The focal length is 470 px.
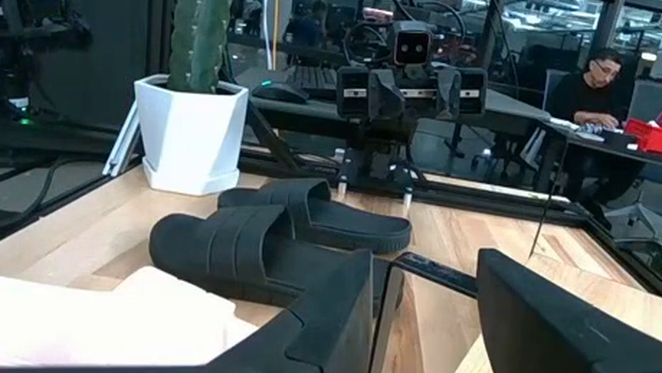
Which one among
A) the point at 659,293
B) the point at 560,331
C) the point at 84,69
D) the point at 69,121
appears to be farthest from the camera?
the point at 84,69

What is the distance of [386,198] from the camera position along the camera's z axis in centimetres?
76.5

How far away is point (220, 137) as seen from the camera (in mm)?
643

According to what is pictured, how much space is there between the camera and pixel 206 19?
60.9cm

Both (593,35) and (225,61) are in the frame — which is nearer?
(225,61)

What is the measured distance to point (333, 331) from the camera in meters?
0.07

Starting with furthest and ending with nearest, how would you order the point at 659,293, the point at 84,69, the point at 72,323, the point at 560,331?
1. the point at 84,69
2. the point at 659,293
3. the point at 72,323
4. the point at 560,331

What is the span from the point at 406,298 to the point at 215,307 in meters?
0.21

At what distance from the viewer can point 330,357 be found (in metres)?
0.06

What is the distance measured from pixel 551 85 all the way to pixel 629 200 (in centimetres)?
127.9

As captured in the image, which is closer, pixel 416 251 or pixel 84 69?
pixel 416 251

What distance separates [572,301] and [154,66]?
29.89 inches

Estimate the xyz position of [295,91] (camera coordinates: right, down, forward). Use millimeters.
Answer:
(-80, -228, 1139)

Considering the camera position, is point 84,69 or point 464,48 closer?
point 464,48

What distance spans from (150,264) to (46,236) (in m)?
0.11

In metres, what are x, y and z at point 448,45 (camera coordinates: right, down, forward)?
(0.163, -0.194, 0.628)

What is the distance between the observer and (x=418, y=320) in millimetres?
442

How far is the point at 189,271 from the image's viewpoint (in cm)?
43.5

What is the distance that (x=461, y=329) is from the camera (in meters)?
0.44

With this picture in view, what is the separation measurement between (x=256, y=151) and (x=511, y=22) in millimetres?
3815

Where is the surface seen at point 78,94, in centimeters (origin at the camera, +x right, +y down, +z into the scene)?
(-49.0, -18.0, 97.6)

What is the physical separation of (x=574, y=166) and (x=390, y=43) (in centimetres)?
325.6

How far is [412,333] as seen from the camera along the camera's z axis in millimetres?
420
